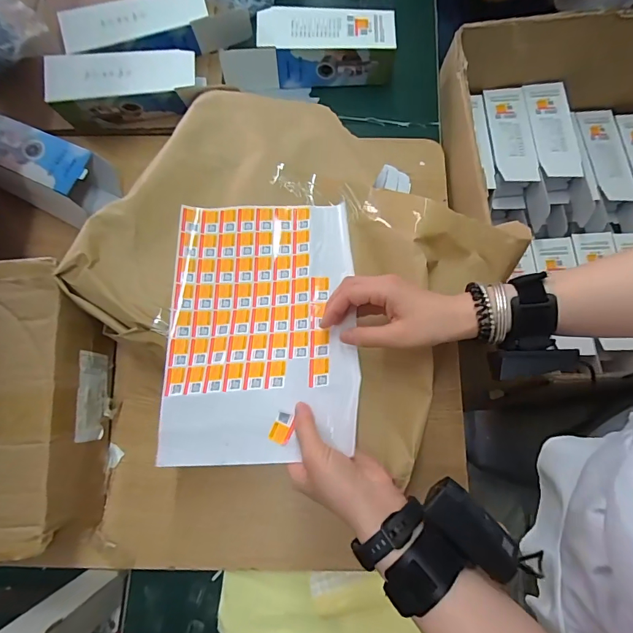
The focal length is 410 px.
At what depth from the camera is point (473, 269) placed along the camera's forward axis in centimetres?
45.0

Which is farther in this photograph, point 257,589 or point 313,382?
point 257,589

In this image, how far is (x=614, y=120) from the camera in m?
0.772

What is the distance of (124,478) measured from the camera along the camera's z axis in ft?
1.684

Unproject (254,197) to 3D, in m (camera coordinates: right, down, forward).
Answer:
(-0.075, -0.146, 0.496)

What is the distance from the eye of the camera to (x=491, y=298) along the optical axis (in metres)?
0.353

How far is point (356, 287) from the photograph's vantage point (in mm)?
376

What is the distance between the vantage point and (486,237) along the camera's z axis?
437mm

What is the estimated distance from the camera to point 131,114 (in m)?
0.605

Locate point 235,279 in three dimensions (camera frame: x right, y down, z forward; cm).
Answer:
(-9.3, -4.3, 46.6)

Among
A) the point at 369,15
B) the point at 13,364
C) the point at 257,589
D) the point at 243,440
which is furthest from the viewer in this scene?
the point at 369,15

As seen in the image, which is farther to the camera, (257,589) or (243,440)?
(257,589)

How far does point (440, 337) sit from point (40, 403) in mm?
409

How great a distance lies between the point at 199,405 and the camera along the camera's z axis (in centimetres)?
41.0

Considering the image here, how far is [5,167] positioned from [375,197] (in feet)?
1.626

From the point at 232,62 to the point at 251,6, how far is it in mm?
155

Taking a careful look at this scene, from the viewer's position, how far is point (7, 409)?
42.5 centimetres

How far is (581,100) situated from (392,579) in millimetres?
864

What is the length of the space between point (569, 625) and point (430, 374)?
0.235 metres

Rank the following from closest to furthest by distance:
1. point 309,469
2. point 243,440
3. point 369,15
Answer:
point 309,469, point 243,440, point 369,15

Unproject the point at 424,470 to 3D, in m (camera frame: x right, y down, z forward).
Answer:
(0.132, 0.190, 0.500)

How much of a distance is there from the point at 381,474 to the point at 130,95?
22.88 inches

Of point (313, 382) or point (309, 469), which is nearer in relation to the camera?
point (309, 469)
